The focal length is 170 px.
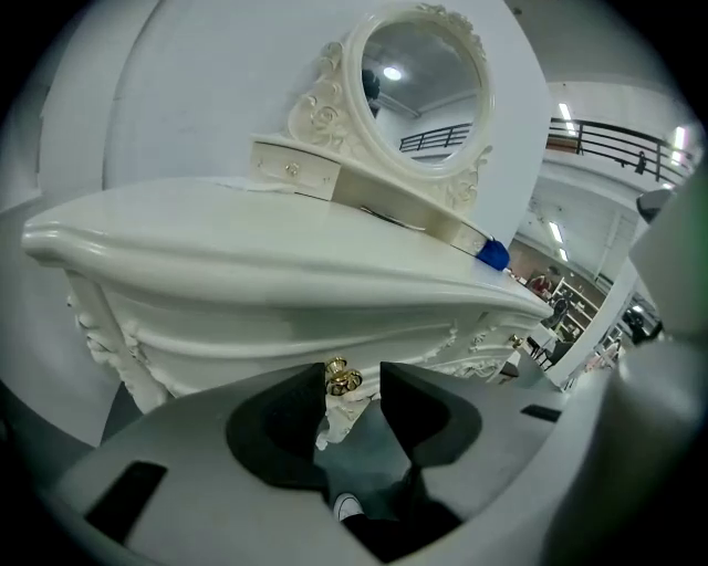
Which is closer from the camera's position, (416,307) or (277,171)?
(416,307)

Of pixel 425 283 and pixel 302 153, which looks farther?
pixel 302 153

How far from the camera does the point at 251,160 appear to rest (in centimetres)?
24.0

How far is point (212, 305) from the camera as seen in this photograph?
5.0 centimetres

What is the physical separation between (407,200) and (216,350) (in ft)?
1.649

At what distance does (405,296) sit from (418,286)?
0.011m

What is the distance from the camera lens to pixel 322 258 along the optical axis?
0.214 feet

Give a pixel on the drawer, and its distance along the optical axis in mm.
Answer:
(331, 331), 100 mm

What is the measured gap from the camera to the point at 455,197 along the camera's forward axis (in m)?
0.495

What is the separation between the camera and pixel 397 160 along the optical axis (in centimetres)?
39.5

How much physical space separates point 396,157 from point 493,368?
637 millimetres

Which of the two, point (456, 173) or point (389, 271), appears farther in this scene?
point (456, 173)

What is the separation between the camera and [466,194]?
494 mm

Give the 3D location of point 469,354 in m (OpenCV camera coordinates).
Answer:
(0.215, 0.131, 0.259)

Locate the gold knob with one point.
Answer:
(339, 378)

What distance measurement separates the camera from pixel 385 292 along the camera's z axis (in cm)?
7.7

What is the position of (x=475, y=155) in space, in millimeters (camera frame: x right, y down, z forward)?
(426, -448, 422)

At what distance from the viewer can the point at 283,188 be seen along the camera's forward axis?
9.09 inches

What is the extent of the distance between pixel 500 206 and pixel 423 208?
492mm
